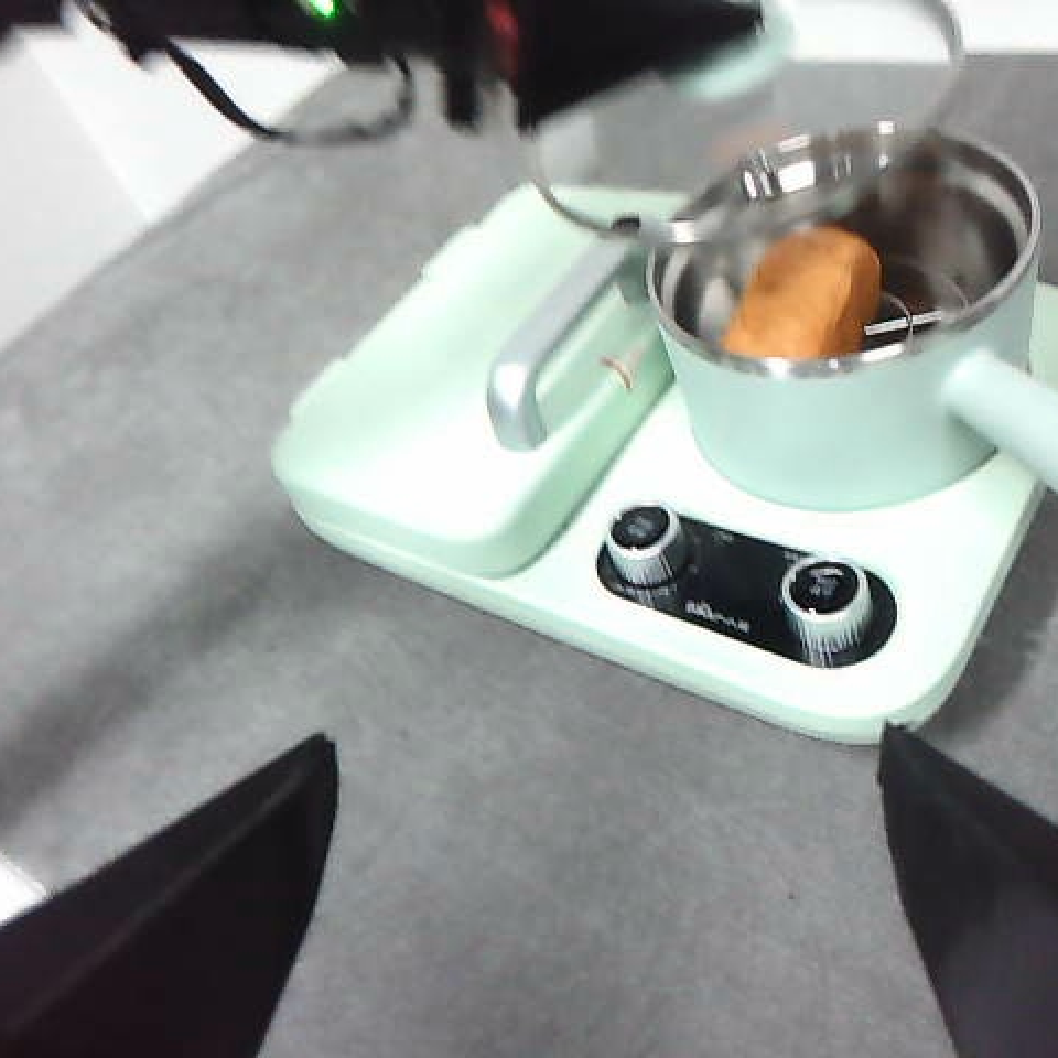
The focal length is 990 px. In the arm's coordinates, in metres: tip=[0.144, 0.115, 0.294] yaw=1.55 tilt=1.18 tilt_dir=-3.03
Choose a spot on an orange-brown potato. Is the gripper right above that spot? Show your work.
Orange-brown potato: at (812, 296)
Where the gripper would land: below the image
Offset right in the image ≈ 0.044 m
Offset up in the image ≈ 0.277 m
Image right, in the arm's axes = (cos(yaw), sin(yaw)) = (cos(1.55), sin(1.55)) = (0.021, 1.000)
Image up, in the arm's axes = (-sin(yaw), cos(yaw)) = (-1.000, 0.021)
Move = offset right × image right + offset up × image up = 0.044 × (0.021, 1.000) + 0.277 × (-1.000, 0.021) = (-0.276, 0.050) m
Target = tip + move = (0.144, 0.115) + (-0.276, 0.050) = (-0.132, 0.165) m
Distance to move = √((-0.276)² + 0.050²) = 0.280 m
Lined up (within 0.02 m)? 0.280 ≥ 0.02, so no
